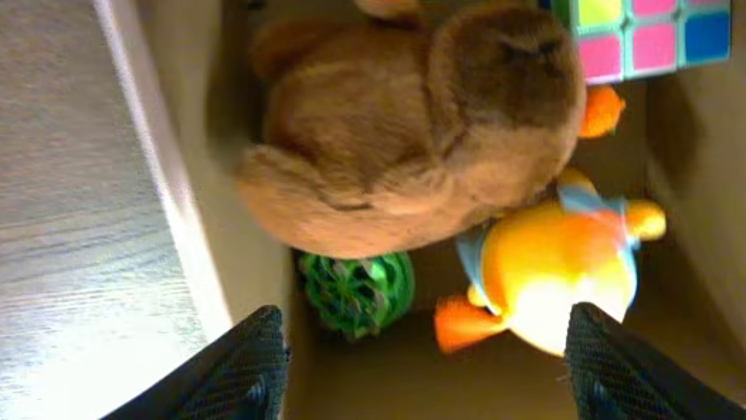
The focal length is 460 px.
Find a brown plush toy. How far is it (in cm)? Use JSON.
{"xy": [421, 124], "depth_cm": 14.5}
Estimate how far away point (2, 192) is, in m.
0.22
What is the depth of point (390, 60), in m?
0.14
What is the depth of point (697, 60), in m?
0.16
